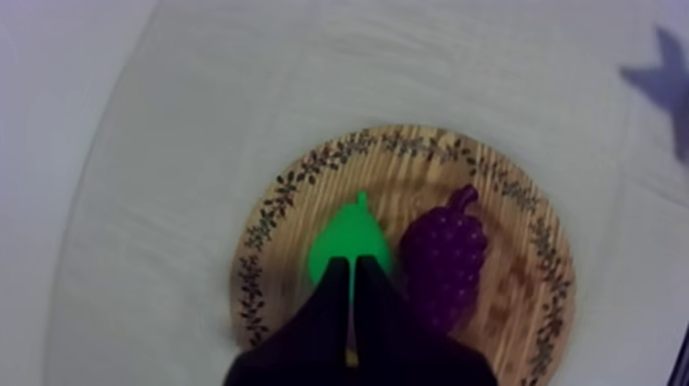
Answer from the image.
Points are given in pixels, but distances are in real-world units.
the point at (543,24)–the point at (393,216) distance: 0.274 m
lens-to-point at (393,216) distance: 0.363 m
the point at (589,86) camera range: 0.355 m
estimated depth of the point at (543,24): 0.370 m
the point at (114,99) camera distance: 0.418 m
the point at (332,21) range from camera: 0.398 m
